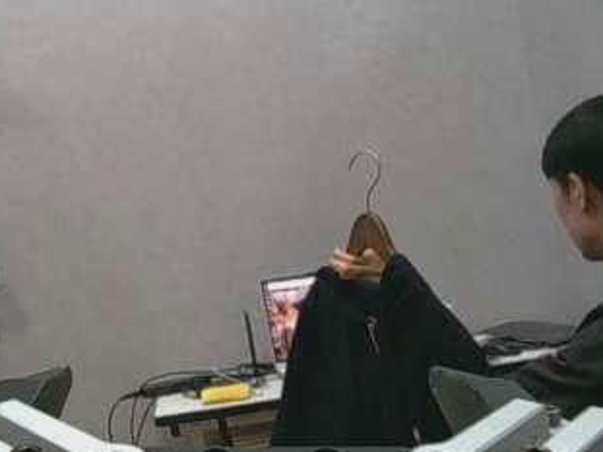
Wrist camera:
pixel (x=220, y=357) observed depth = 7.3 ft
pixel (x=63, y=24) z-depth = 7.2 ft
distance pixel (x=94, y=303) to pixel (x=88, y=198) = 1.0 ft
d(pixel (x=588, y=26), pixel (x=63, y=24)) = 4.8 ft
Distance (pixel (x=282, y=16), pixel (x=220, y=357)) = 3.4 ft
pixel (x=588, y=26) depth from viewpoint = 6.8 ft
